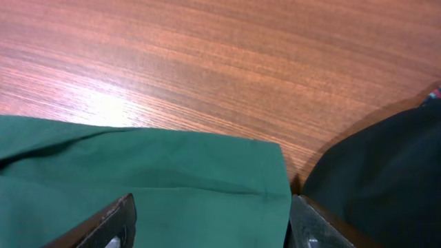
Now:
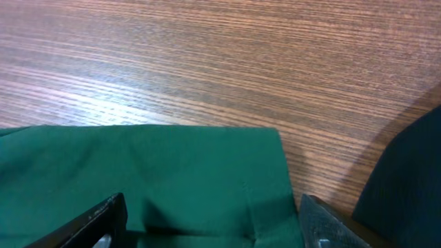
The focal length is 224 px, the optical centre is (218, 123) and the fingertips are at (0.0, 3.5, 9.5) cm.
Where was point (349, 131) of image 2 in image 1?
[306, 145]
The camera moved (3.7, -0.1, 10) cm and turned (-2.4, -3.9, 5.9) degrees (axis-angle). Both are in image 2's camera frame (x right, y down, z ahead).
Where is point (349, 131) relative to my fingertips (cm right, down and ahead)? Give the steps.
In image 1: (306, 145)
Lens distortion: small, but the point shifts too little to triangulate reliably
Depth by eye ≈ 11.0 cm
Right of the camera = (x − centre x) × depth / focal length = (349 − 218) × 11.0 / 224 = 6.4 cm
Down from the camera = (y − centre y) × depth / focal length = (131 − 123) × 11.0 / 224 = 0.4 cm
Offset = (right, down, depth) − fingertips = (6.4, 0.4, 11.0) − (0.0, 3.5, 9.5) = (6.4, -3.1, 1.5) cm
Between the fingers? no
